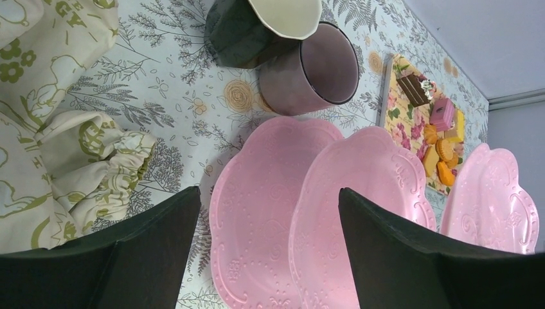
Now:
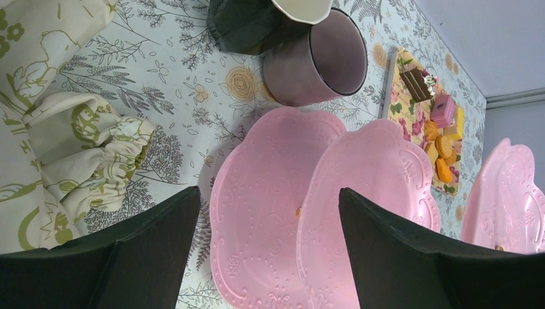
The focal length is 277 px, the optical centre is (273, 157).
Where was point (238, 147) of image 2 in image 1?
[236, 156]
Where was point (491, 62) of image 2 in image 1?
[491, 64]
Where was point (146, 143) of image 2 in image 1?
[147, 156]
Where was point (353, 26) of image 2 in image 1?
[344, 38]
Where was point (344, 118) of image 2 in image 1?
[341, 125]
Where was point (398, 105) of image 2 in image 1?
[396, 110]
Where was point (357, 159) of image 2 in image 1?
[348, 166]
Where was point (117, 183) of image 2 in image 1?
[121, 194]
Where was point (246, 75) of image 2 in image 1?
[243, 87]
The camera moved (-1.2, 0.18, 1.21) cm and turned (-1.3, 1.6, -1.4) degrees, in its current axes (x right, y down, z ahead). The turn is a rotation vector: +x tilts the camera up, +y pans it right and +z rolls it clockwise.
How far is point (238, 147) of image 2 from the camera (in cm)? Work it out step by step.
In image 1: (236, 156)
Lens distortion: small
Corrected for the turn = (236, 156) rotated by (1.3, -1.6, 1.4) degrees = (228, 149)
Shift in x = 228 - 238 = -10 px
Pixels from centre = 228 - 273 = -45 px
Depth = (focal length × move right - pixels from centre × move ahead) / shift = (277 × (-1.2) - (-45) × 1.21) / (-10) = (-332.4 - (-54.45)) / (-10) = -277.95 / (-10) = 27.8 cm
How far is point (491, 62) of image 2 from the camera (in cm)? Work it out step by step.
In image 1: (491, 64)
Lens distortion: small
Corrected for the turn = (491, 64) rotated by (1.3, -1.6, 1.4) degrees = (483, 64)
Shift in x = 483 - 491 = -8 px, too small to triangulate
Estimated depth ≈ 68.5 cm
